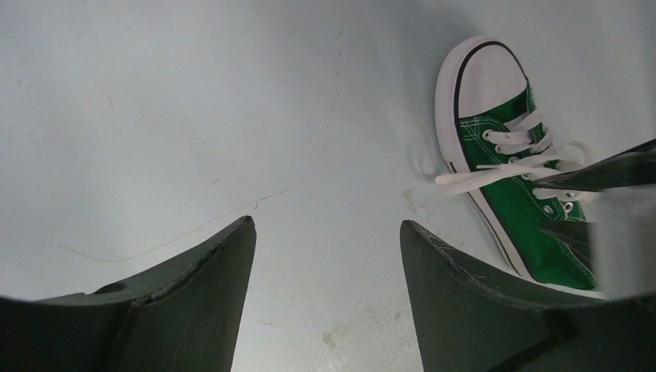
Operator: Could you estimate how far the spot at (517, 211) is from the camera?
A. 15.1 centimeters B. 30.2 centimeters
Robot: B
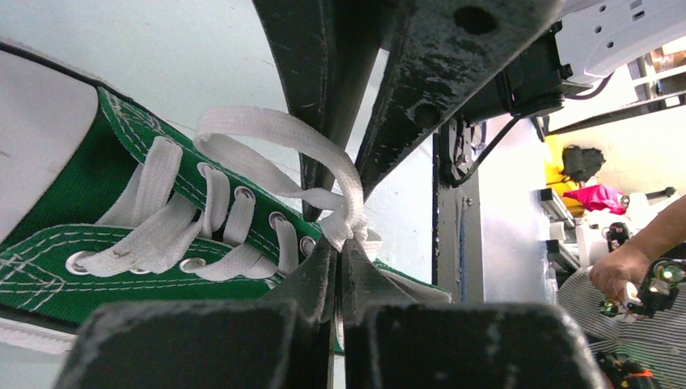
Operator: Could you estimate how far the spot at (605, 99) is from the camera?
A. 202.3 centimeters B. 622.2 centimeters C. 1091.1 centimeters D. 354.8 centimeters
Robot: D
